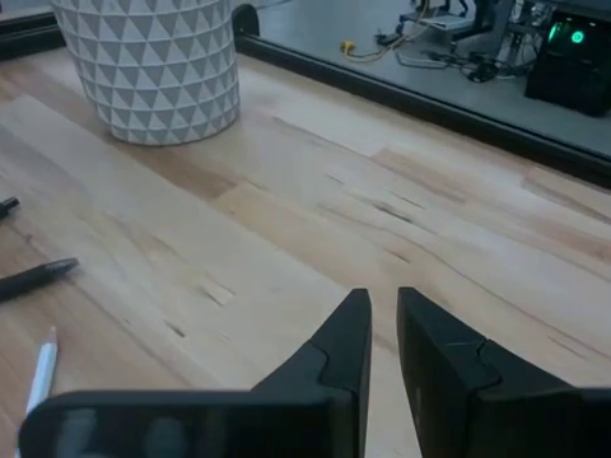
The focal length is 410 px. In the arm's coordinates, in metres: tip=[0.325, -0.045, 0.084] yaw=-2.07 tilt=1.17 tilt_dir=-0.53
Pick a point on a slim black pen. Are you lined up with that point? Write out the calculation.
Slim black pen: pixel (24, 281)
Going straight down, the gripper lands at: (347, 447)
Error right in the picture: about -0.185 m
Error up in the picture: about 0.082 m
Picture right, in the arm's axes = (cos(yaw), sin(yaw)) = (cos(-2.07), sin(-2.07)) = (-0.479, -0.878)
Picture up, in the arm's axes = (-sin(yaw), cos(yaw)) = (0.878, -0.479)
Move = error right * picture right + error up * picture up = -0.185 * (-0.479, -0.878) + 0.082 * (0.878, -0.479) = (0.161, 0.123) m
Target = tip + move = (0.325, -0.045) + (0.161, 0.123) = (0.486, 0.078) m
Length of the move = sqrt(0.161^2 + 0.123^2) = 0.203 m
Lined up (within 0.02 m)? 0.203 >= 0.02, so no
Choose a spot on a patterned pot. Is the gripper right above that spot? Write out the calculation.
Patterned pot: pixel (152, 46)
Going straight down, the gripper lands at: (347, 447)
Error right in the picture: about -0.149 m
Error up in the picture: about 0.244 m
Picture right, in the arm's axes = (cos(yaw), sin(yaw)) = (cos(-2.07), sin(-2.07)) = (-0.479, -0.878)
Picture up, in the arm's axes = (-sin(yaw), cos(yaw)) = (0.878, -0.479)
Move = error right * picture right + error up * picture up = -0.149 * (-0.479, -0.878) + 0.244 * (0.878, -0.479) = (0.286, 0.014) m
Target = tip + move = (0.325, -0.045) + (0.286, 0.014) = (0.611, -0.031) m
Length of the move = sqrt(0.286^2 + 0.014^2) = 0.286 m
Lined up (within 0.02 m)? 0.286 >= 0.02, so no
